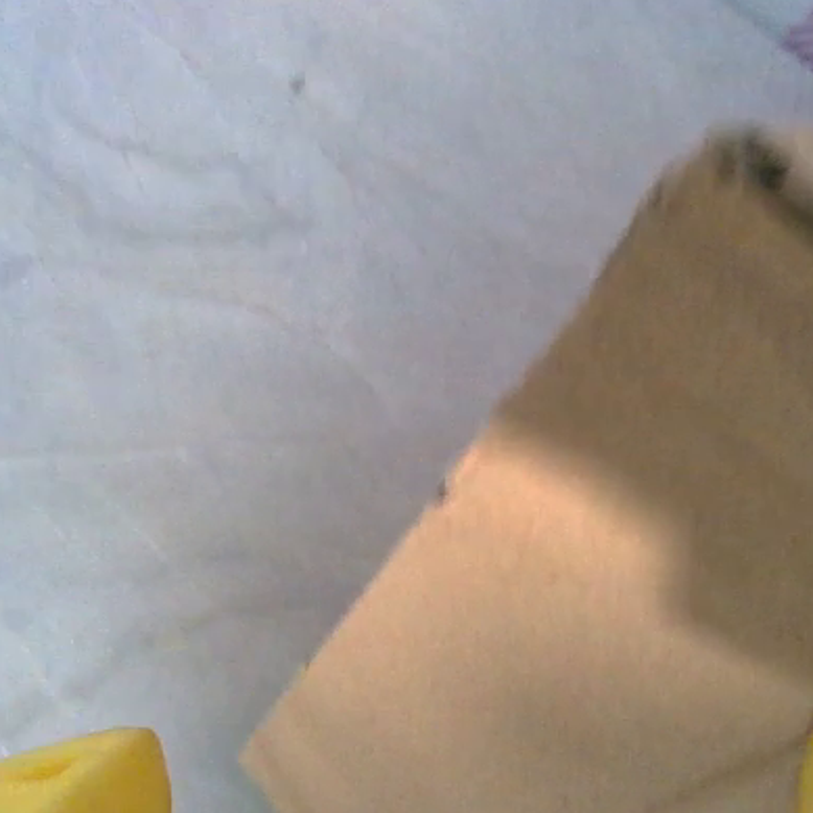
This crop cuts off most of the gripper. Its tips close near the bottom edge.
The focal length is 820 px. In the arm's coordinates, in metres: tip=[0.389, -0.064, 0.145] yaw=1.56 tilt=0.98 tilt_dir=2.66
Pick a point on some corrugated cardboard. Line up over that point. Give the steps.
Corrugated cardboard: pixel (755, 513)
Where the gripper would land: (179, 783)
Gap right in the picture ≈ 0.010 m
Gap up in the picture ≈ 0.024 m
Picture right, in the arm's axes = (cos(yaw), sin(yaw)) = (cos(1.56), sin(1.56)) = (0.011, 1.000)
Picture up, in the arm's axes = (-sin(yaw), cos(yaw)) = (-1.000, 0.011)
Move = gap right × picture right + gap up × picture up = 0.010 × (0.011, 1.000) + 0.024 × (-1.000, 0.011) = (-0.024, 0.010) m
Target = tip + move = (0.389, -0.064) + (-0.024, 0.010) = (0.365, -0.054) m
Length of the move = √((-0.024)² + 0.010²) = 0.026 m
Already lined up (within 0.02 m)? 0.026 ≥ 0.02, so no
